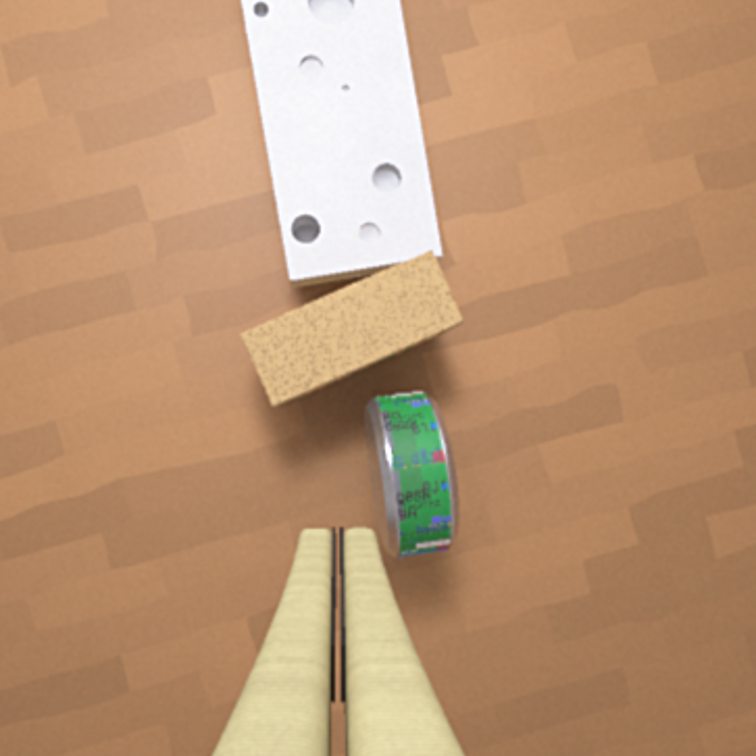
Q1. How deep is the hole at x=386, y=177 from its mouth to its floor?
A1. approximately 0.9 centimeters

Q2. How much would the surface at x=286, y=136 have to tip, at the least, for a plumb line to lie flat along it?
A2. approximately 90°

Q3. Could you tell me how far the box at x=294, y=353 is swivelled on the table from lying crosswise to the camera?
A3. approximately 24°

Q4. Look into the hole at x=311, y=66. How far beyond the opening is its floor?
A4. approximately 0.5 centimeters

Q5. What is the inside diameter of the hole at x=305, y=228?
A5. approximately 1.7 centimeters

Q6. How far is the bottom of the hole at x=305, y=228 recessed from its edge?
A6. approximately 1.9 centimeters

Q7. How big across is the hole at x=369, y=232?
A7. approximately 1.2 centimeters

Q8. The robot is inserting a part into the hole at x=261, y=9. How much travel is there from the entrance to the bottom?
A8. approximately 0.9 centimeters

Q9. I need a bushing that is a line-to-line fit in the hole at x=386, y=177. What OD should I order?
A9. approximately 1.7 centimeters

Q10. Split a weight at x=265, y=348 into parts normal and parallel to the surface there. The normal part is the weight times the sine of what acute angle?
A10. approximately 90°

